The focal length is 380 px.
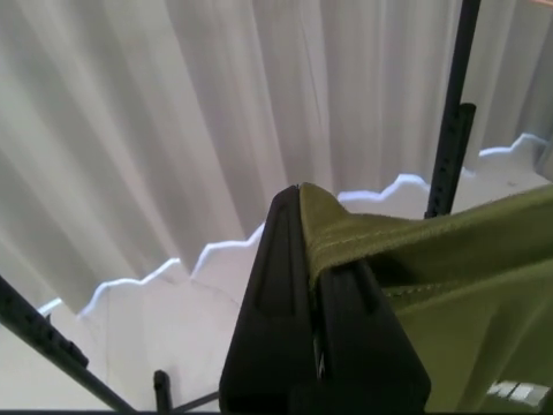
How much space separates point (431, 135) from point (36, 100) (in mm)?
1275

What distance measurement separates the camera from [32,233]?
44.95 inches

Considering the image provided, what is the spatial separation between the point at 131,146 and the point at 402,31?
2.913 feet

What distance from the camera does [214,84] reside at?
3.480 feet

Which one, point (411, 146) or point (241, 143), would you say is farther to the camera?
point (411, 146)

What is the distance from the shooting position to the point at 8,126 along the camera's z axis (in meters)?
0.96

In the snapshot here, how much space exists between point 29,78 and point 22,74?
0.055 feet

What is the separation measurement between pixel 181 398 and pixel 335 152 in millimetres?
921

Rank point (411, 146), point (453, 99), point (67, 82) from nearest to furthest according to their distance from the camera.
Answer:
point (453, 99)
point (67, 82)
point (411, 146)

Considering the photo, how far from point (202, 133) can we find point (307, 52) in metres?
0.39

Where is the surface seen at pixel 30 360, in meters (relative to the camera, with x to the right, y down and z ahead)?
(-0.816, 0.508, 1.213)

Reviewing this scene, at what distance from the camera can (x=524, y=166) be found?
60.99 inches

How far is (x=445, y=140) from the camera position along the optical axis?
0.61m

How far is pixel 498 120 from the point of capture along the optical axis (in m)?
1.51

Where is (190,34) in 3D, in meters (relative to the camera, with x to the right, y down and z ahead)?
(-0.220, -0.448, 0.958)

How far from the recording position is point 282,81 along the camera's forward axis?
1111mm

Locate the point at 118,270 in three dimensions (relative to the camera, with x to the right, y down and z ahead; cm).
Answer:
(-58.3, 23.3, 136.5)

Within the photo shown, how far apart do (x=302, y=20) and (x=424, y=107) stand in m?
0.58

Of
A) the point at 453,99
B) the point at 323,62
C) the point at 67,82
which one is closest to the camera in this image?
the point at 453,99

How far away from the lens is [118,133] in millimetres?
1040

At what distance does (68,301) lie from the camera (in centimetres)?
130.0

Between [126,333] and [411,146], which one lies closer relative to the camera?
[126,333]

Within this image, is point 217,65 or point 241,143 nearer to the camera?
point 217,65
